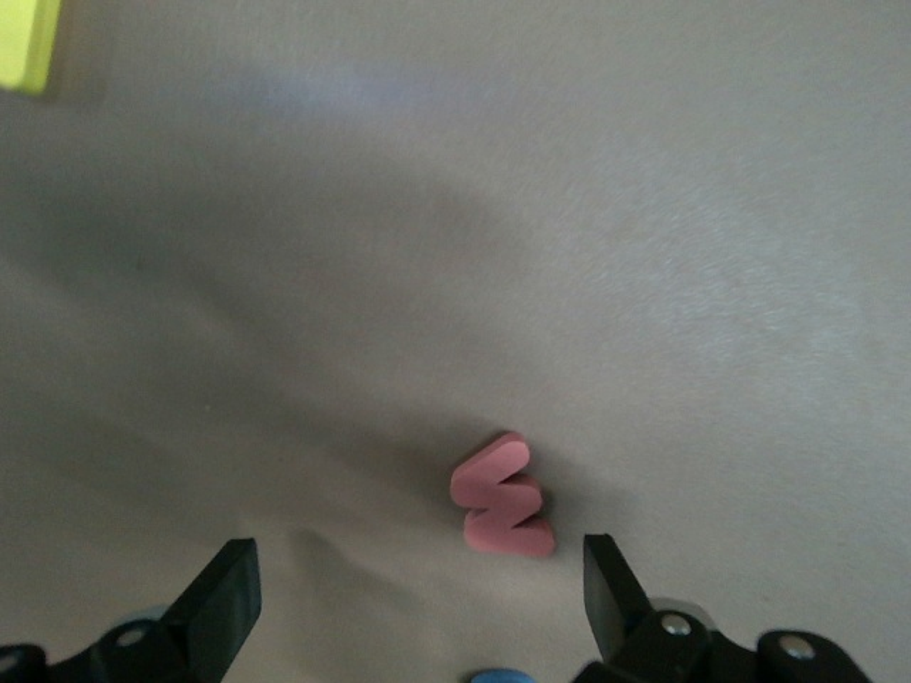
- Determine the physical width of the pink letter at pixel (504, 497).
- Approx. 2.3 cm.
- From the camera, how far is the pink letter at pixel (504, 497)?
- Approx. 15.3 cm.
